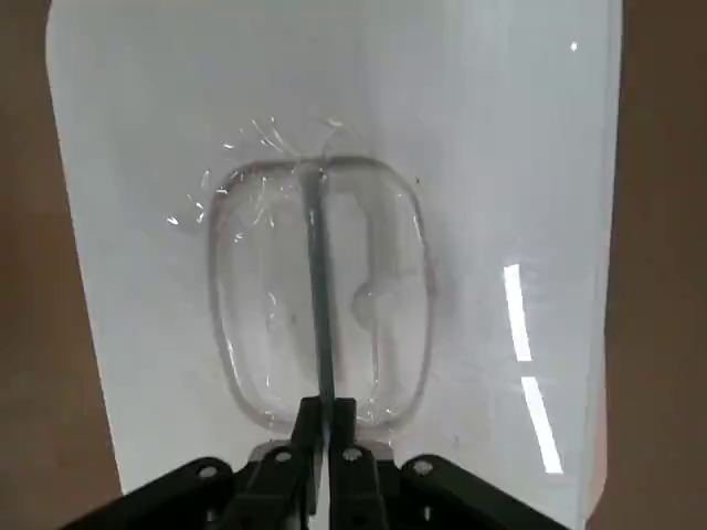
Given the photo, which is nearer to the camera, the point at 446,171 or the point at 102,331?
the point at 446,171

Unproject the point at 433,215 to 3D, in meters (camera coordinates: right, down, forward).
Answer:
(0.033, -0.021, 0.179)

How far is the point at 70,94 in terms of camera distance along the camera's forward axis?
19.6cm

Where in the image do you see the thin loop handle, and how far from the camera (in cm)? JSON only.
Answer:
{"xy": [319, 294], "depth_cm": 18.9}

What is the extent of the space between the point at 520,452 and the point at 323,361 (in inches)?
3.88

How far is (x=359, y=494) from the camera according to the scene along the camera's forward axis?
0.086 metres

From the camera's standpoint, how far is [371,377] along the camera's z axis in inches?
7.59

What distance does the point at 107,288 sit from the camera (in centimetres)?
21.0

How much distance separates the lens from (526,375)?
0.186 m

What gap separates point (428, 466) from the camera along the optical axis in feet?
0.329

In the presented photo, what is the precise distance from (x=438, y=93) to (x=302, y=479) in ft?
0.479

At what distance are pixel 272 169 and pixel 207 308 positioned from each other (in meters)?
0.073

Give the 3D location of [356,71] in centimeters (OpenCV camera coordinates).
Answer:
(0.1, -8.0, 17.4)

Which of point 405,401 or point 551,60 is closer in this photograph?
point 551,60

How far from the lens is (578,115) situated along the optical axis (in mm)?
165

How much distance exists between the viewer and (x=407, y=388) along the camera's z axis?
192 mm

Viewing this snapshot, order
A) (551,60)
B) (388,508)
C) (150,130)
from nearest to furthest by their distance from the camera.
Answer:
(388,508) → (551,60) → (150,130)

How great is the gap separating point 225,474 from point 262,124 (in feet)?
0.446
